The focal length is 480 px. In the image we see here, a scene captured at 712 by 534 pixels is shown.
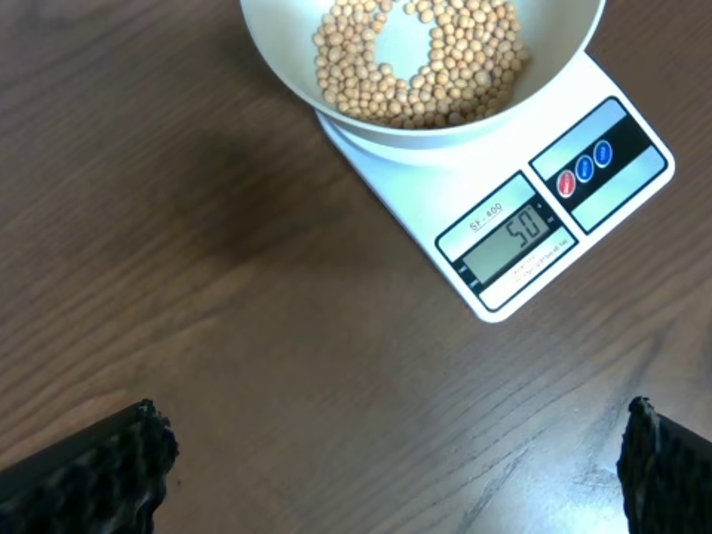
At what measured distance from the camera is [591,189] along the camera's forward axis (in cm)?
27.7

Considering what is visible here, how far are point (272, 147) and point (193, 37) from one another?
0.326 ft

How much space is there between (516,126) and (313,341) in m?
0.18

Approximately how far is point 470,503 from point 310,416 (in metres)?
0.11

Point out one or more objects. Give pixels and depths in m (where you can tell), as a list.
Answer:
- digital scale (419, 193): 0.282 m
- white bowl (285, 54)

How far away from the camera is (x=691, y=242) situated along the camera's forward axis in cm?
28.3

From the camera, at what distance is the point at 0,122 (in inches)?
13.74

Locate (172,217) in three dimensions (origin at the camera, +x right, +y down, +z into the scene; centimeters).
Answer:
(-11.8, -3.2, 32.4)

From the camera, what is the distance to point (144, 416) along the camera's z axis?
0.10 m

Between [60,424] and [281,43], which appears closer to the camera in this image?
[281,43]

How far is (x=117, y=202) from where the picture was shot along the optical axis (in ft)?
1.08

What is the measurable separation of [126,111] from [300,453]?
9.94 inches

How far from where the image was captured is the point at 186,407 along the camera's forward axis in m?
0.31

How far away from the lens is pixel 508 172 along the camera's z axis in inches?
11.03

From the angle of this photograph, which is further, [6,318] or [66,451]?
[6,318]

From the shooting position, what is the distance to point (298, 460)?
29.5 centimetres

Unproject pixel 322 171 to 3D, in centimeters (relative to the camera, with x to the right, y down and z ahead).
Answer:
(-2.1, -6.2, 31.7)

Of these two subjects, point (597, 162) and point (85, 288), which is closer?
point (597, 162)
